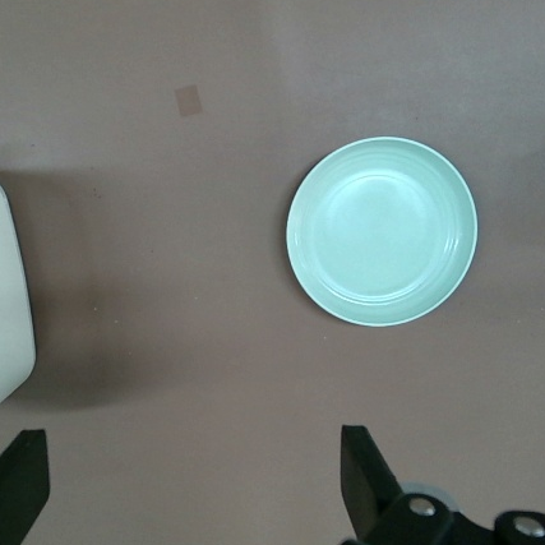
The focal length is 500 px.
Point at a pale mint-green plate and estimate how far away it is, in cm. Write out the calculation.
Position in the image: (382, 221)
Endpoints: (297, 274), (468, 188)
Size in the image = √((468 − 297)² + (274 − 188)²) = 191 px
Real size ≈ 19.8 cm
Distance = focal length × real size ÷ size in the image = 500 × 19.8 ÷ 191 = 51.8 cm
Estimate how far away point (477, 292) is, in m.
0.545
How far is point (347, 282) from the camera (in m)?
0.539
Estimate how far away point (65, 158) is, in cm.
53.8
